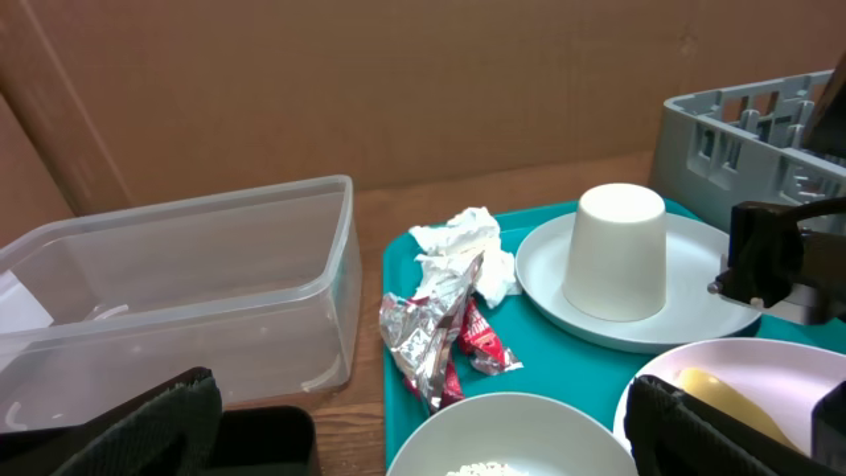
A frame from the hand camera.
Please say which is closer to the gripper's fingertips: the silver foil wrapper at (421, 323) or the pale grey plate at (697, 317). the silver foil wrapper
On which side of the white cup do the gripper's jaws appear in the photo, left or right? left
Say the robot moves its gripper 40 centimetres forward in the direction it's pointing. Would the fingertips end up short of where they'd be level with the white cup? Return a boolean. false
